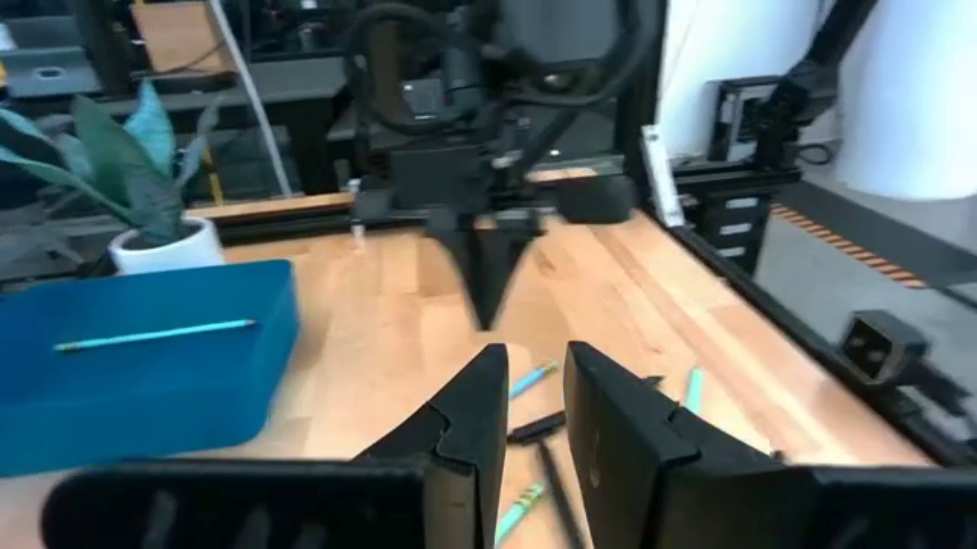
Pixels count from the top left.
- Looking at the picture, would you say the blue tray seen at <157, 397> is left or right of the blue pencil seen at <538, 374>?
1. right
2. left
- 2. left
- If the camera-carrying gripper advances 5in, do the fingertips stop short of the point even with the blue tray seen at <157, 397>?
1. Yes
2. No
- 1. Yes
- If the gripper has to avoid the blue pencil seen at <538, 374>, which way should it move vertically in the image, up or down?
1. down
2. up
- 2. up
